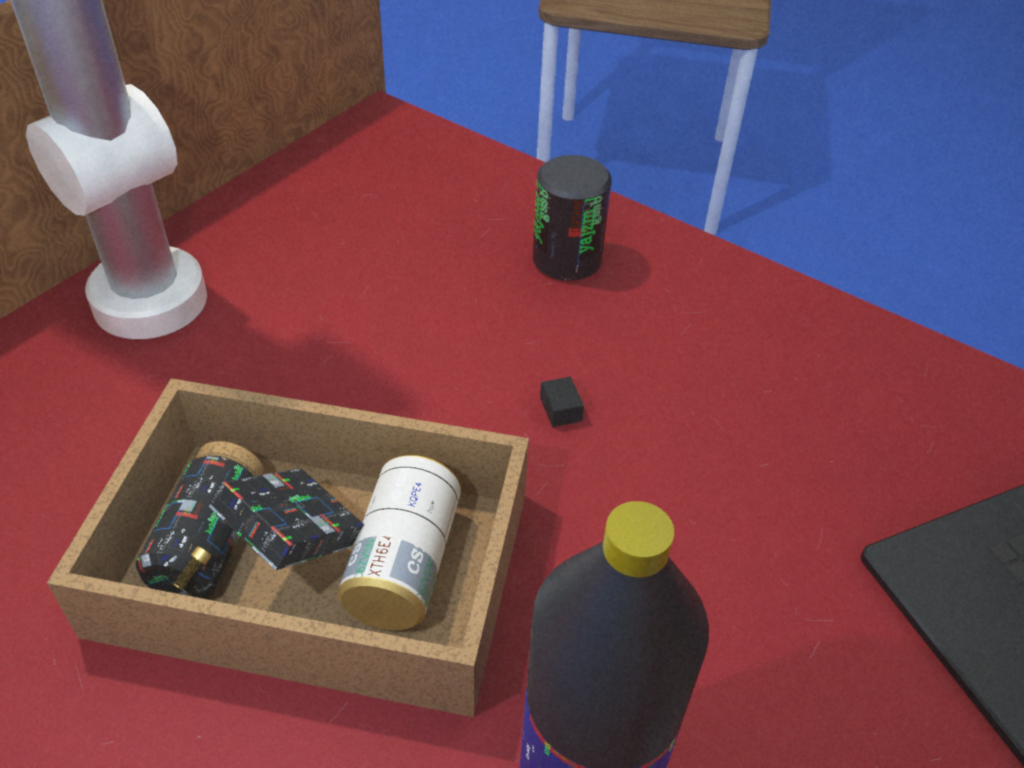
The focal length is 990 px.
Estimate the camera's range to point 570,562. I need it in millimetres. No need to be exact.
491 mm
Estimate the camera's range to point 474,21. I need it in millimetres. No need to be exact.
2812 mm
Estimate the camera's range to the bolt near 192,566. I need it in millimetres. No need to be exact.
707 mm
